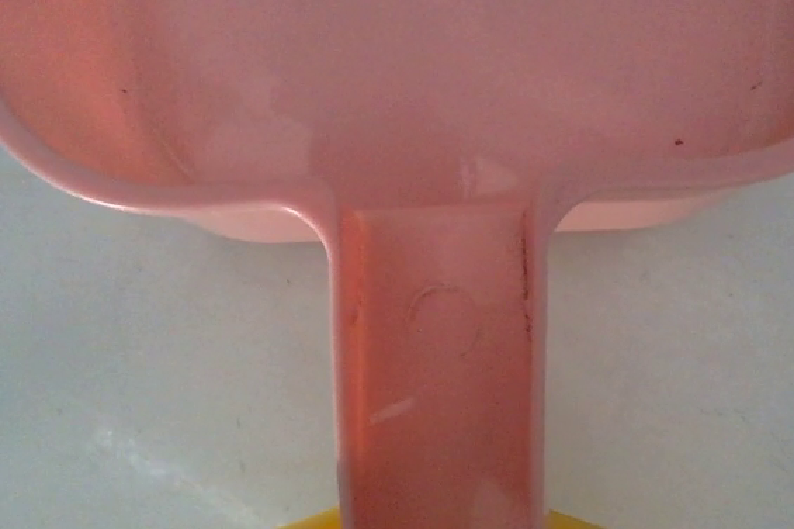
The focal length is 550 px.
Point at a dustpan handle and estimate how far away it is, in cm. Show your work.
Position in the image: (439, 289)
Edge pixels: (340, 441), (541, 440)
Apparent size = √((541 - 340)² + (441 - 440)²) = 201 px
Physical size ≈ 2.4 cm
Depth = focal length × physical size / apparent size = 550 × 2.4 / 201 = 6.6 cm
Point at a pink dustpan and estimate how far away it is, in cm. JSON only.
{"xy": [429, 134], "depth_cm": 10.6}
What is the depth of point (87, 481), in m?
0.12
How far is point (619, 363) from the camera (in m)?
0.11
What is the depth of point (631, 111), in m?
0.10
